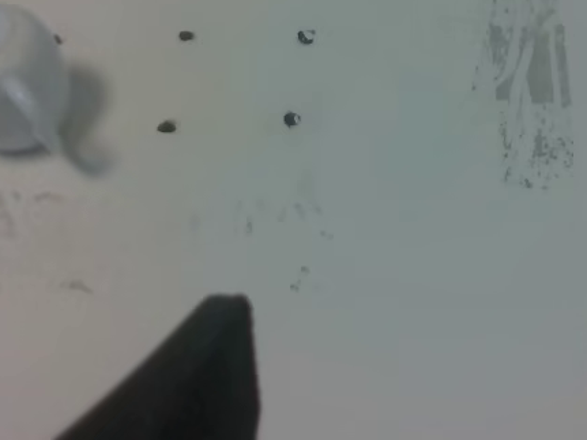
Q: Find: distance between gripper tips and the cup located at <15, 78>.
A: Looks like 14.6 inches.
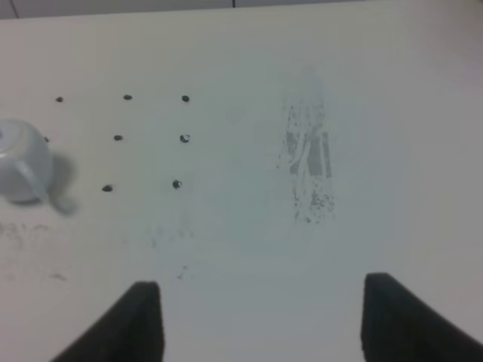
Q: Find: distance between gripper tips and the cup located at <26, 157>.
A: Looks like 14.7 inches.
